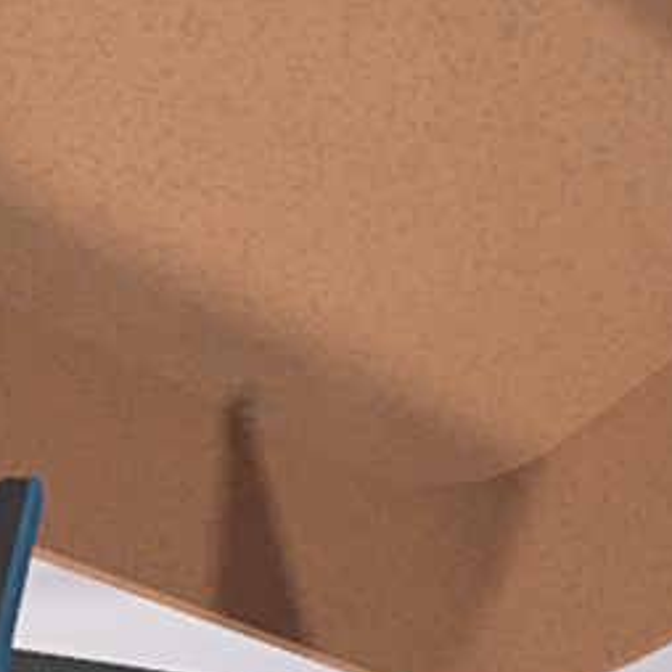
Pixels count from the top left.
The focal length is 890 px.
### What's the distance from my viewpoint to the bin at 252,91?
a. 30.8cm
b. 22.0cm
b. 22.0cm

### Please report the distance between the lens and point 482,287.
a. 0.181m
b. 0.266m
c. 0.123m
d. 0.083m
b. 0.266m

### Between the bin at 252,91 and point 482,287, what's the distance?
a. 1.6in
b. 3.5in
b. 3.5in

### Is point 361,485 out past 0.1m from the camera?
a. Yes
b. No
a. Yes

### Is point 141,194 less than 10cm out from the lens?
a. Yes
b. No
b. No

